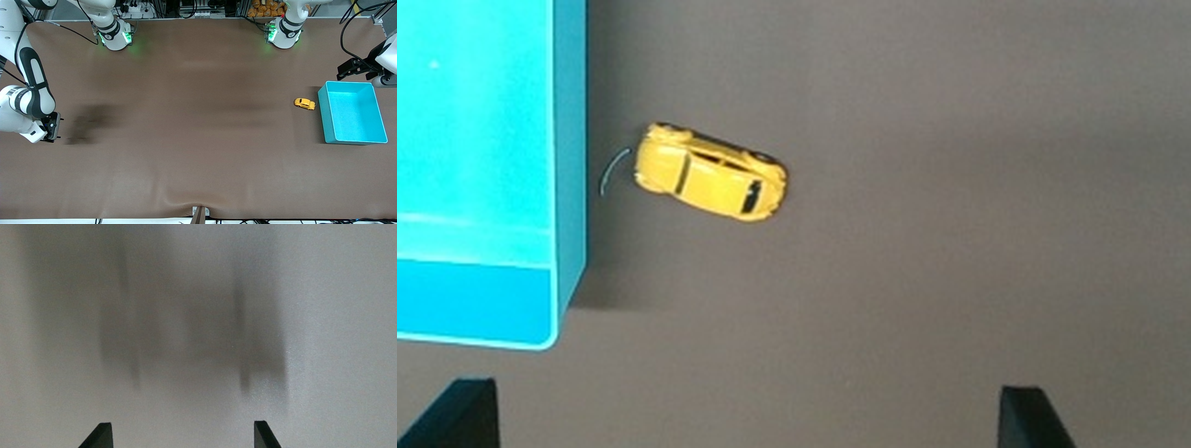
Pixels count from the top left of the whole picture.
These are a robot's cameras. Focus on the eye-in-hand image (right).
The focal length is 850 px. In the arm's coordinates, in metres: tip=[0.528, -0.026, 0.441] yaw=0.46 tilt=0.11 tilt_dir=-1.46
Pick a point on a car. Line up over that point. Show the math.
Car: pixel (712, 171)
Going straight down, the gripper lands at: (811, 80)
Error right in the picture: about -0.069 m
Error up in the picture: about -0.058 m
Picture right, in the arm's axes = (cos(yaw), sin(yaw)) = (cos(0.46), sin(0.46)) = (0.896, 0.444)
Picture up, in the arm's axes = (-sin(yaw), cos(yaw)) = (-0.444, 0.896)
Move = error right * picture right + error up * picture up = -0.069 * (0.896, 0.444) + (-0.058) * (-0.444, 0.896) = (-0.036, -0.083) m
Goal = tip + move = (0.528, -0.026) + (-0.036, -0.083) = (0.492, -0.109) m
Distance to move = sqrt((-0.036)^2 + (-0.083)^2) = 0.090 m
Lined up before the move (within 0.02 m)? 0.090 >= 0.02, so no
